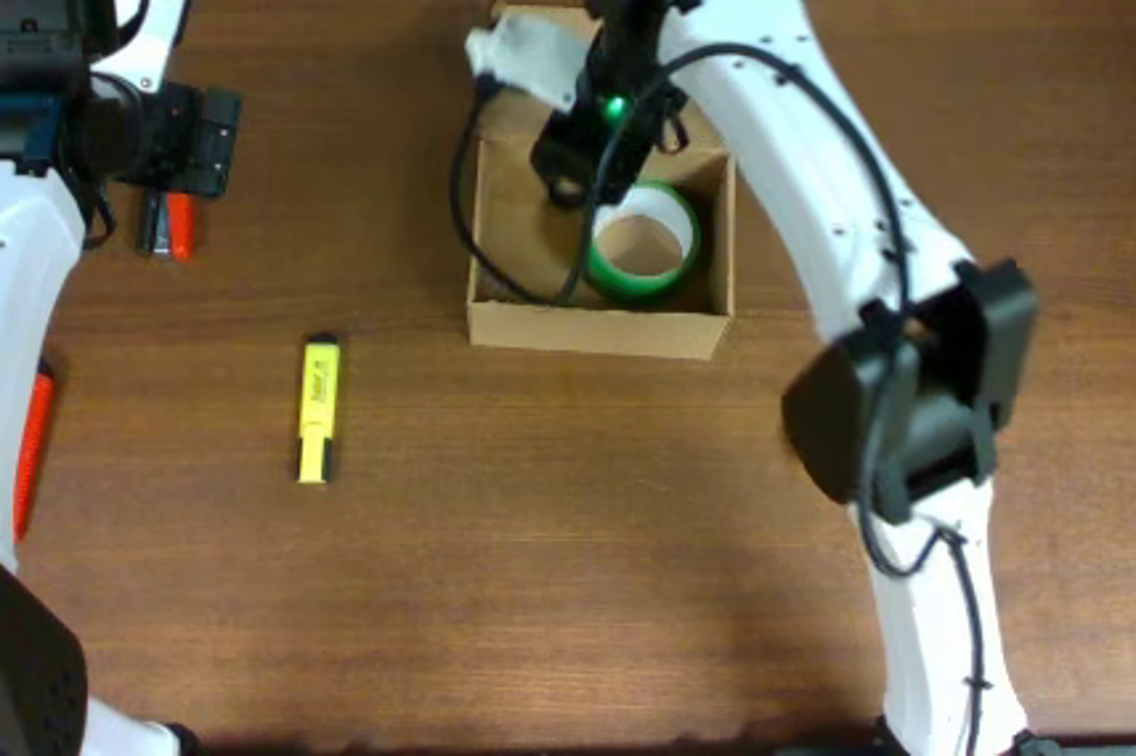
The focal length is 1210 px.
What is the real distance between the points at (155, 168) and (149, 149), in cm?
1.1
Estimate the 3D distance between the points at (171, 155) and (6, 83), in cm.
17.8
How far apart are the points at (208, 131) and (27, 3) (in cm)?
17.0
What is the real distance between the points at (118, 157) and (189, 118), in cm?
13.4
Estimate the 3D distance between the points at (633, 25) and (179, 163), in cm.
28.7
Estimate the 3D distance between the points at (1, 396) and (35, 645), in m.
0.097
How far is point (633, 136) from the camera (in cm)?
74.2
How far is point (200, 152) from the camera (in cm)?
74.1
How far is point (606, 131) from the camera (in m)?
0.739
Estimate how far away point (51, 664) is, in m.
0.464
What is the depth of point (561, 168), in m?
0.756
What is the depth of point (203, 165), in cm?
74.3
